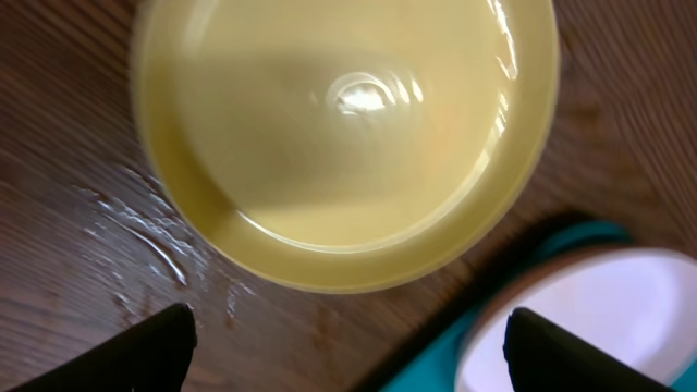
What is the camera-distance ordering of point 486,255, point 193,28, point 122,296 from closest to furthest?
1. point 193,28
2. point 122,296
3. point 486,255

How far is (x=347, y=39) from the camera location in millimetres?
165

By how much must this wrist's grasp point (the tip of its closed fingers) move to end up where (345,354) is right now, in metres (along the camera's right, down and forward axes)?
(-0.002, 0.073, 0.146)

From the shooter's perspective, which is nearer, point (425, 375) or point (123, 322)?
point (123, 322)

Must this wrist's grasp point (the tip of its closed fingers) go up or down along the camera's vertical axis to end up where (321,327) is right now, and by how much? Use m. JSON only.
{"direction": "down", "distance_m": 0.050}

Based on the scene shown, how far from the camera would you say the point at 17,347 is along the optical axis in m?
0.191

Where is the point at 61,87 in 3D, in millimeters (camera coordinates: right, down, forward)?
(-124, -47, 149)

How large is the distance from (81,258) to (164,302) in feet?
0.155

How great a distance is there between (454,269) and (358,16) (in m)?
0.161

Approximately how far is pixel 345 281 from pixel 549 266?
124 millimetres

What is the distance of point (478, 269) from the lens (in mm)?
236

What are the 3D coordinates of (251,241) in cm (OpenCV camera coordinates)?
(-5.3, 2.3, 18.9)

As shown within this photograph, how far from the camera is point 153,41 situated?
15.0 centimetres

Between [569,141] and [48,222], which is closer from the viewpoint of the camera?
[48,222]

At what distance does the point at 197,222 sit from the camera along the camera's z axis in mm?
176

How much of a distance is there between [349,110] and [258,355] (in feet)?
0.536

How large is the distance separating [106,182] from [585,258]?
26.3 centimetres

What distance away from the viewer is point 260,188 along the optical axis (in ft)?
0.605

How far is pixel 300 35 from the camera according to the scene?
6.32 inches

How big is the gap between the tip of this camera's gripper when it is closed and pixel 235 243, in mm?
108

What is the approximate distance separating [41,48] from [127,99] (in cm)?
3.5

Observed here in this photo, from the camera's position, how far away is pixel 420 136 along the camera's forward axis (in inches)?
7.53

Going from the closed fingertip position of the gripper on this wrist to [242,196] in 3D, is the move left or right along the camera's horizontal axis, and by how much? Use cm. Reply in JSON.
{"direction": "left", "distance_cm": 5.5}

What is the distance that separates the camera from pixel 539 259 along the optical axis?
0.223 meters

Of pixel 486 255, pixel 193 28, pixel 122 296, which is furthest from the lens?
pixel 486 255

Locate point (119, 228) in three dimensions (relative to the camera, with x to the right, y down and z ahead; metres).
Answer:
(-0.117, 0.015, 0.177)

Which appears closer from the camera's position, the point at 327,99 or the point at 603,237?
the point at 327,99
